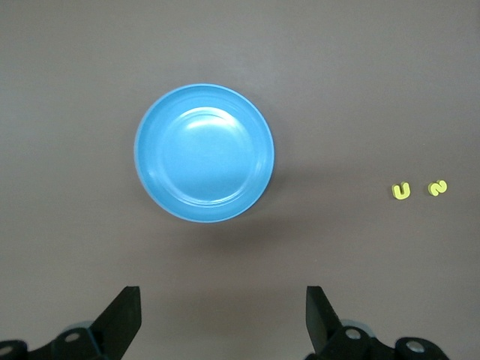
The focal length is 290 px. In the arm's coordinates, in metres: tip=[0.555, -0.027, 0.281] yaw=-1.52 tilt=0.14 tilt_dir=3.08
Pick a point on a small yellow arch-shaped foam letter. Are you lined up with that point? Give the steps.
Small yellow arch-shaped foam letter: at (400, 190)
Spot straight below the gripper: (238, 183)
Gap right in the picture ≈ 0.250 m
Gap up in the picture ≈ -0.018 m
Picture right, in the arm's axes = (cos(yaw), sin(yaw)) = (cos(-1.52), sin(-1.52)) = (0.051, -0.999)
Picture up, in the arm's axes = (-sin(yaw), cos(yaw)) = (0.999, 0.051)
Move = gap right × picture right + gap up × picture up = 0.250 × (0.051, -0.999) + (-0.018) × (0.999, 0.051) = (-0.005, -0.251) m
New position = tip + move = (0.555, -0.027) + (-0.005, -0.251) = (0.550, -0.278) m
Distance to move = √((-0.005)² + (-0.251)²) = 0.251 m
Lined up (within 0.02 m)? 0.251 ≥ 0.02, so no
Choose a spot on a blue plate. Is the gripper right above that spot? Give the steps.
Blue plate: at (204, 142)
Spot straight below the gripper: (238, 183)
Gap right in the picture ≈ -0.049 m
Gap up in the picture ≈ 0.061 m
Picture right, in the arm's axes = (cos(yaw), sin(yaw)) = (cos(-1.52), sin(-1.52)) = (0.051, -0.999)
Picture up, in the arm's axes = (-sin(yaw), cos(yaw)) = (0.999, 0.051)
Move = gap right × picture right + gap up × picture up = -0.049 × (0.051, -0.999) + 0.061 × (0.999, 0.051) = (0.058, 0.052) m
New position = tip + move = (0.555, -0.027) + (0.058, 0.052) = (0.613, 0.025) m
Distance to move = √(0.058² + 0.052²) = 0.078 m
Lined up (within 0.02 m)? 0.078 ≥ 0.02, so no
